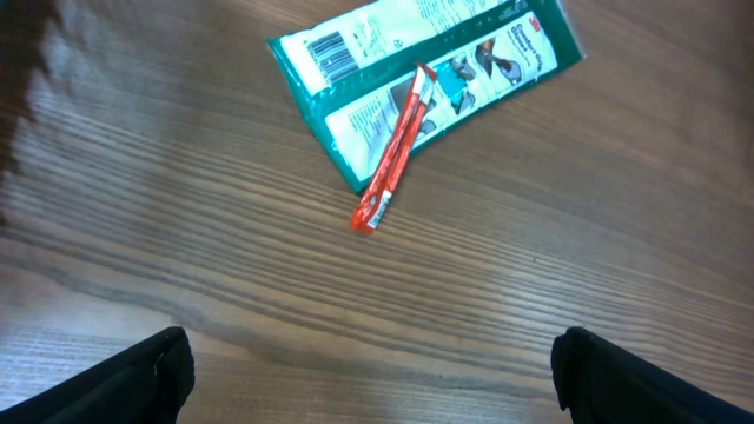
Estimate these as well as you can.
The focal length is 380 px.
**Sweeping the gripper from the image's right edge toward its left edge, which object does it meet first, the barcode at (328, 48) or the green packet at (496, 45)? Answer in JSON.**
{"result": "the green packet"}

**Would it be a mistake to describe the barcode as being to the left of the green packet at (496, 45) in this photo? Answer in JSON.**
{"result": "no"}

